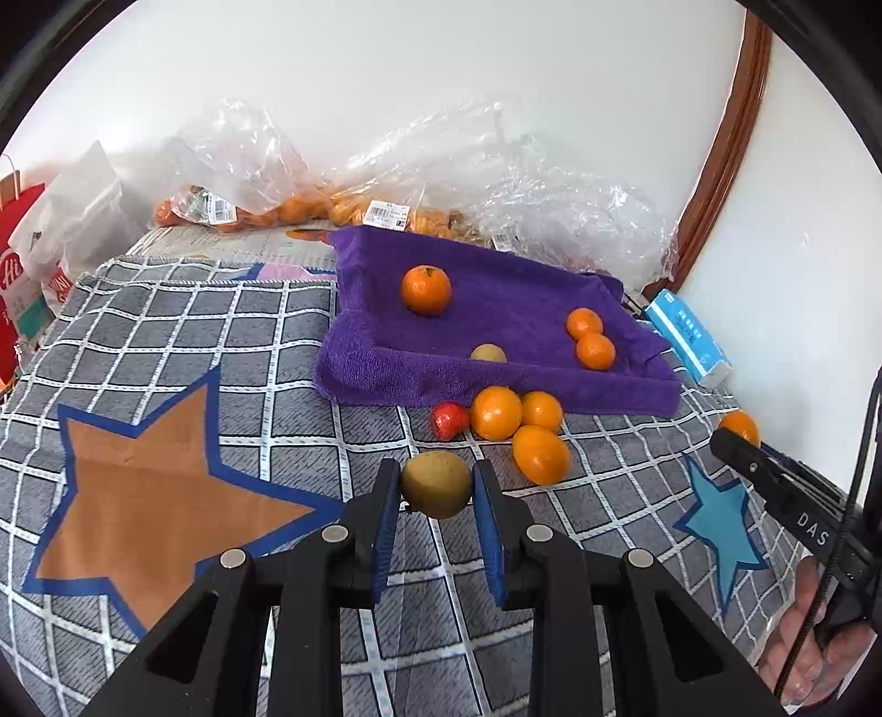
the red fruit at 448,417 depth (from camera): 19.3 centimetres
width of the red fruit at 448,417: 2.3 centimetres
Distance (the red fruit at 448,417, the brownish-green fruit at 436,479): 8.6 centimetres
farther object (the grey checked cloth | the brownish-green fruit at 436,479): the grey checked cloth
